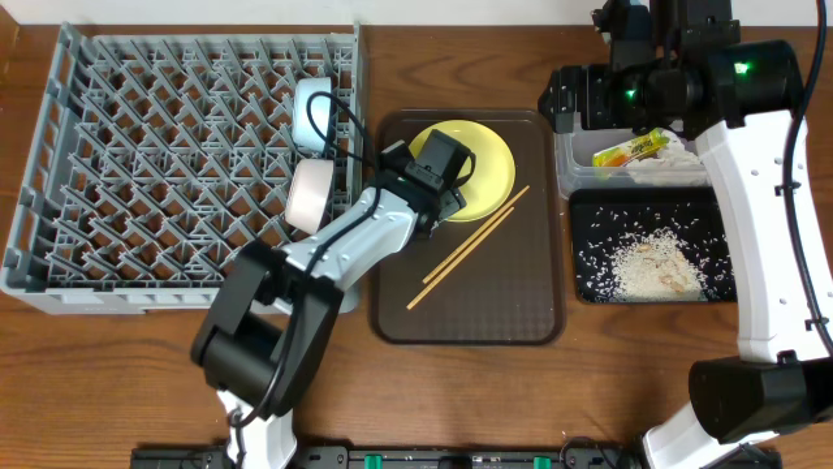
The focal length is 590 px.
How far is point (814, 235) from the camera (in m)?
0.42
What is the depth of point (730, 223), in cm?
45.9
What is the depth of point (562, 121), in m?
0.62
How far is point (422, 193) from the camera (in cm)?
65.8
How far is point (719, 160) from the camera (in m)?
0.45
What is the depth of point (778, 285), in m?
0.42
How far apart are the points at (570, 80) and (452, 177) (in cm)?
18.8
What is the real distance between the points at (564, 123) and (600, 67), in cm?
6.5
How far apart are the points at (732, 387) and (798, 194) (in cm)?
14.9
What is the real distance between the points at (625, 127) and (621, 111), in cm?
2.9
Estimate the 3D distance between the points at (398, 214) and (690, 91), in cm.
29.0
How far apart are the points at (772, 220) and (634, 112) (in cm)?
19.4
